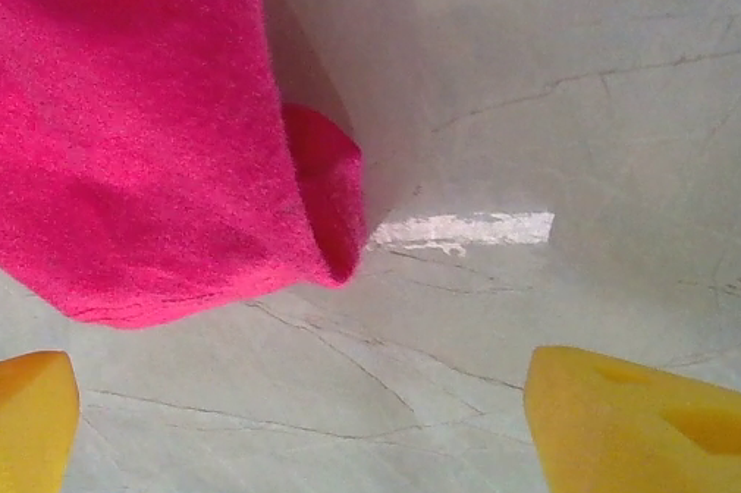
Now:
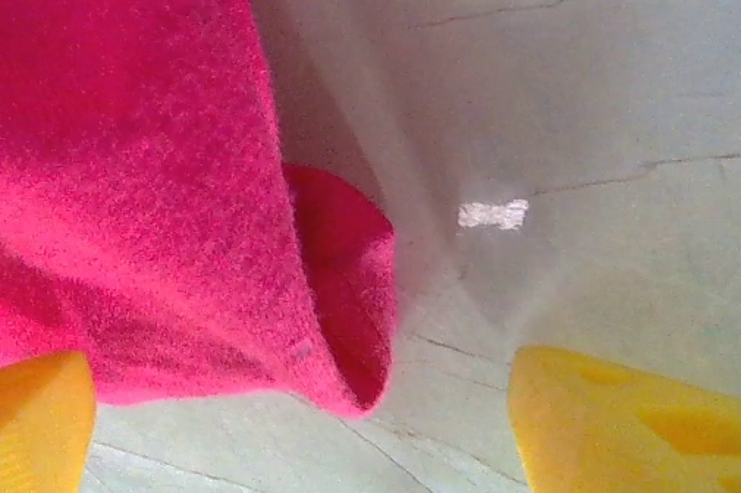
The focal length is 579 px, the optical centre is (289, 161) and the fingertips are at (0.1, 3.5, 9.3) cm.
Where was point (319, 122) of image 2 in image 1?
[301, 68]
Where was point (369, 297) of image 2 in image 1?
[340, 200]
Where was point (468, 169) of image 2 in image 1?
[418, 96]
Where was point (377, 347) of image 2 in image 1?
[346, 239]
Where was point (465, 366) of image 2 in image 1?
[423, 272]
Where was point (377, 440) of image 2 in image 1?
[349, 351]
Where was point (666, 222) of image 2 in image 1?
[569, 130]
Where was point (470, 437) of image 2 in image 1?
[429, 338]
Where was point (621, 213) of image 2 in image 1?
[536, 125]
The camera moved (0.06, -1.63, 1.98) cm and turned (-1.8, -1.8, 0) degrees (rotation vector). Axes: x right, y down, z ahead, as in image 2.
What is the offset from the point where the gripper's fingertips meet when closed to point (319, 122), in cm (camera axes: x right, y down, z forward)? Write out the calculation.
In image 1: (301, 68)
Lens distortion: small
With the camera's turn undone = (301, 68) rotated by (1.8, 1.8, 0) degrees = (319, 49)
Disparity in y = 49 − 122 = -73 px
Pixels from centre = 49 − 161 = -112 px
Depth = (focal length × move down − pixels from centre × move ahead) ÷ disparity = (579 × (-1.63) − (-112) × 1.98) ÷ (-73) = (-943.77 − (-221.76)) ÷ (-73) = -722.01 ÷ (-73) = 9.9 cm
Right of the camera = (x − centre x) × depth ÷ focal length = (319 − 289) × 9.9 ÷ 579 = 0.5 cm
Down from the camera = (y − centre y) × depth ÷ focal length = (122 − 161) × 9.9 ÷ 579 = -0.7 cm
Offset = (right, down, depth) − fingertips = (0.5, -0.7, 9.9) − (0.1, 3.5, 9.3) = (0.4, -4.2, 0.6) cm
Between the fingers? no
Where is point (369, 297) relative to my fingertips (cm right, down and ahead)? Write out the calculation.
In image 1: (340, 200)
Lens distortion: small
With the camera's turn undone = (340, 200) rotated by (1.8, 1.8, 0) degrees = (358, 182)
Disparity in y = 182 − 297 = -115 px
Pixels from centre = 182 − 161 = 21 px
Depth = (focal length × move down − pixels from centre × move ahead) ÷ disparity = (579 × (-1.63) − 21 × 1.98) ÷ (-115) = (-943.77 − 41.58) ÷ (-115) = -985.35 ÷ (-115) = 8.6 cm
Right of the camera = (x − centre x) × depth ÷ focal length = (369 − 289) × 8.6 ÷ 579 = 1.2 cm
Down from the camera = (y − centre y) × depth ÷ focal length = (297 − 161) × 8.6 ÷ 579 = 2.0 cm
Offset = (right, down, depth) − fingertips = (1.2, 2.0, 8.6) − (0.1, 3.5, 9.3) = (1.1, -1.5, -0.7) cm
Between the fingers? maybe
